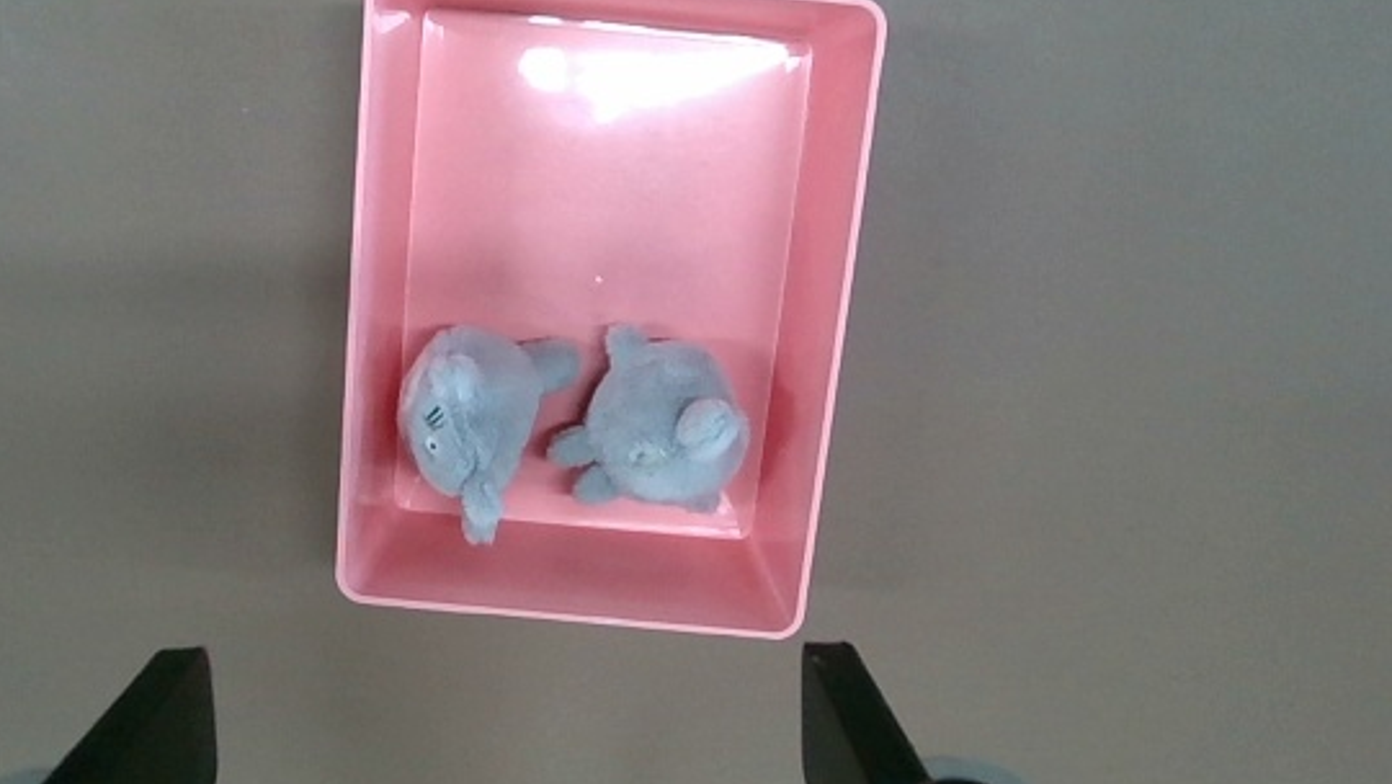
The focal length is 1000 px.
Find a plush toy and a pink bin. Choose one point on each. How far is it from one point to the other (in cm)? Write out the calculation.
Plush toy: pixel (473, 390), depth ≈ 51.9 cm
Pink bin: pixel (594, 153), depth ≈ 56.8 cm
Difference across the image ≈ 14.5 cm
Depth difference = 56.8 - 51.9 = 4.9 cm
Total distance = sqrt(difference across the image^2 + depth difference^2) = sqrt(14.5^2 + 4.9^2) = 15.3 cm
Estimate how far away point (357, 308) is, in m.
0.495
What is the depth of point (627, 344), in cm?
56.7
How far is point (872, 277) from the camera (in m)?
0.577
